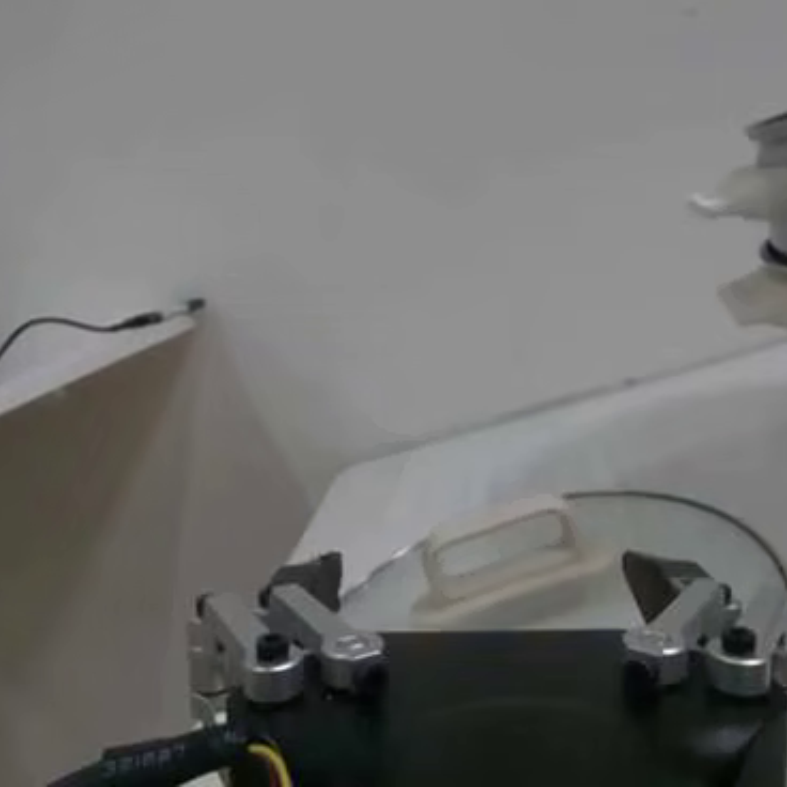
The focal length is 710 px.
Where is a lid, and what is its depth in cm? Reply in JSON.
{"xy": [529, 567], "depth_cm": 39.3}
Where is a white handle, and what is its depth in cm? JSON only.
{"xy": [755, 193], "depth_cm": 35.6}
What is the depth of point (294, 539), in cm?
80.8
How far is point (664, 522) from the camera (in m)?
0.452
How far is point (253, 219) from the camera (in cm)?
70.9
